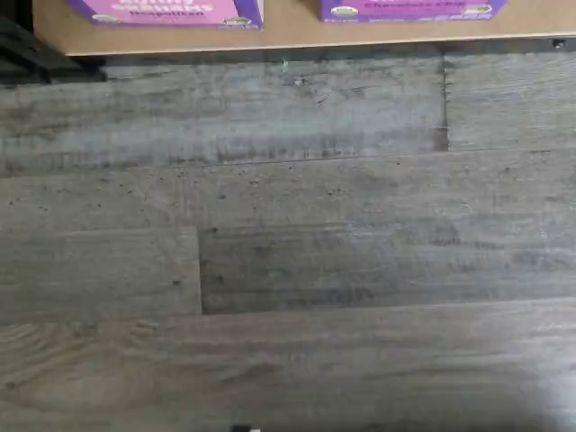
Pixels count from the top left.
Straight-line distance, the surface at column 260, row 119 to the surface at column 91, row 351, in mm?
276mm
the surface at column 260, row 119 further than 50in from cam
No
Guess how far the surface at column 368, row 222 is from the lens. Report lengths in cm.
51.3cm
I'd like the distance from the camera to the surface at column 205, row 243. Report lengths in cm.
52.0cm
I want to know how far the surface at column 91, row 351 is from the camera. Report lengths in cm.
52.6cm
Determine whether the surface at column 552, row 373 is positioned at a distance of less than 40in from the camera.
Yes
